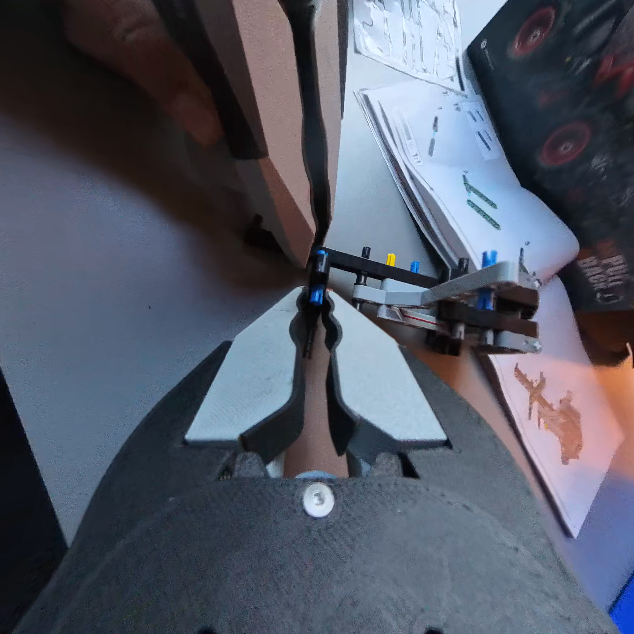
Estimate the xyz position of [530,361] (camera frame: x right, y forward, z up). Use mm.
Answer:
(177, 221, -37)

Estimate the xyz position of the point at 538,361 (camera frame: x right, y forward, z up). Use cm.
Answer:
(18.8, 22.6, -3.7)

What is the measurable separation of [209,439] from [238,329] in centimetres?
8.1

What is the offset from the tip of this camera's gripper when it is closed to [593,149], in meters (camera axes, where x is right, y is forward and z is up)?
(0.209, 0.048, 0.113)

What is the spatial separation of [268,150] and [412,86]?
194 millimetres

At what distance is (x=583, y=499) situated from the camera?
233 mm

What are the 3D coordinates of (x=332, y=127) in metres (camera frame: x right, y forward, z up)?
(0.007, 0.121, 0.086)

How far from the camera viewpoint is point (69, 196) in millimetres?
118

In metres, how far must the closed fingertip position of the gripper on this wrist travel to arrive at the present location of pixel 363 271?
0.029

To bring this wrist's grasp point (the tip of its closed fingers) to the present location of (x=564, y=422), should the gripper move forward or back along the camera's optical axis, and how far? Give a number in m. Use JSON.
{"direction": "forward", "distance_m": 0.081}

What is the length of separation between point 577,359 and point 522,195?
6.38 inches

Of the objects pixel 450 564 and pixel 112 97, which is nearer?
pixel 450 564

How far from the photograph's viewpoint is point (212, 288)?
0.137m

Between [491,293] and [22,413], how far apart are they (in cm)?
18.8

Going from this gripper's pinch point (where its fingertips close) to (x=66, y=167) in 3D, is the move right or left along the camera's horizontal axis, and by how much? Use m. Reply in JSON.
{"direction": "left", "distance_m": 0.112}

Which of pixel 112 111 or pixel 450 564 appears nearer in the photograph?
pixel 450 564

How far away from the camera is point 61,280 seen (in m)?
0.114

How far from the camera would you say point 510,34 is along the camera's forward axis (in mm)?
213

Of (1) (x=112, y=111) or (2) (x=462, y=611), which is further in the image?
(1) (x=112, y=111)

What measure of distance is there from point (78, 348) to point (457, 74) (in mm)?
337

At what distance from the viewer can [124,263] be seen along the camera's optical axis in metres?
0.124

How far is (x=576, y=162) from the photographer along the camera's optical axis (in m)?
0.211

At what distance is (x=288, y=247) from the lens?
12.8cm

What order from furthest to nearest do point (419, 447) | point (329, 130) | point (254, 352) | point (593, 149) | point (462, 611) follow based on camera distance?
point (593, 149)
point (329, 130)
point (254, 352)
point (419, 447)
point (462, 611)

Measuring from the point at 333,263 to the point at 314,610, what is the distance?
0.130 meters

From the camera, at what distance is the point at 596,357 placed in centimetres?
26.8

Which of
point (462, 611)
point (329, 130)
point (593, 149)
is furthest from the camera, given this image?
point (593, 149)
